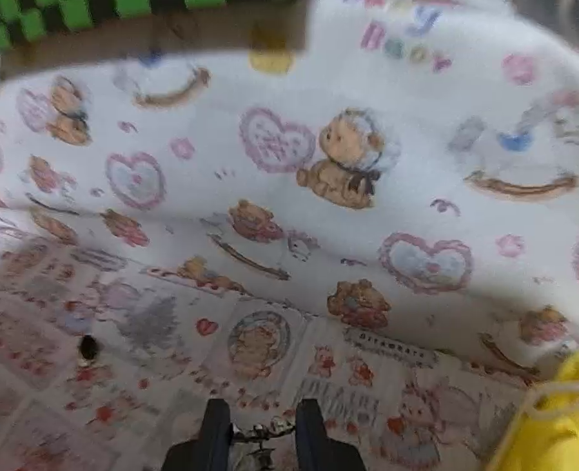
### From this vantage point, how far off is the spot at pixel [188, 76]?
13.7 cm

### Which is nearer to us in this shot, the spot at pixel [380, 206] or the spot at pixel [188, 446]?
the spot at pixel [188, 446]

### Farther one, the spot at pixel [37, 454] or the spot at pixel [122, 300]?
the spot at pixel [122, 300]

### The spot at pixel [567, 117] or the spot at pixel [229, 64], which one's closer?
the spot at pixel [567, 117]

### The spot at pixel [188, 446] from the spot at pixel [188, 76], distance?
12.5 cm

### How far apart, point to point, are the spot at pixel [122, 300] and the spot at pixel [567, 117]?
21.3 cm

